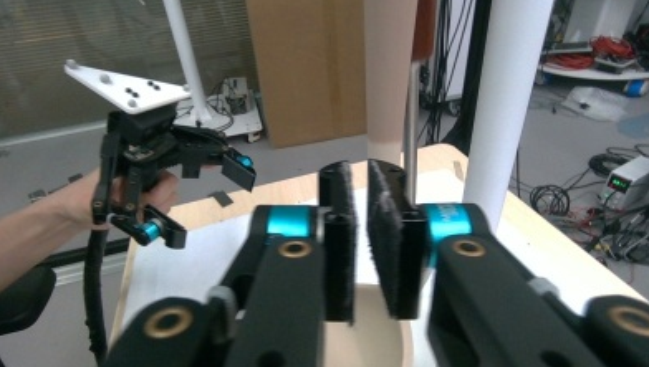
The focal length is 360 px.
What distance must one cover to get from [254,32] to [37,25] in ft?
4.637

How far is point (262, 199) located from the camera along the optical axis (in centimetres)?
60.4

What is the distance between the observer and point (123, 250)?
4.597ft

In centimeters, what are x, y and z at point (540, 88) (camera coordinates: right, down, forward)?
(146.9, -64.9, 243.7)

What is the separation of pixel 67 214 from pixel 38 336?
114.2 centimetres

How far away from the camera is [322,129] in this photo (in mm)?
1998

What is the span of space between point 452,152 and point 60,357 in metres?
1.254

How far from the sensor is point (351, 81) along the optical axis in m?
1.890

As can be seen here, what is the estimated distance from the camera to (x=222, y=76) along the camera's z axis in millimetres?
2422

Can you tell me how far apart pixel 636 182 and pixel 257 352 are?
173.1cm

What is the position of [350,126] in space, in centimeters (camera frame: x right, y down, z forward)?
(14.3, -32.3, 203.0)

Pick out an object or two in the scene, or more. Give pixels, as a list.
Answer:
- cream handle [389, 63]

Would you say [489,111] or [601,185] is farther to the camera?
[601,185]

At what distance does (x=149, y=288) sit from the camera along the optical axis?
17.84 inches

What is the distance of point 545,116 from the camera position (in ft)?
6.928

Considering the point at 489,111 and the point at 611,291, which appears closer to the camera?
the point at 489,111

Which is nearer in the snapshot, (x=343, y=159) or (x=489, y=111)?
(x=489, y=111)

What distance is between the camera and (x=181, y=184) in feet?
5.849
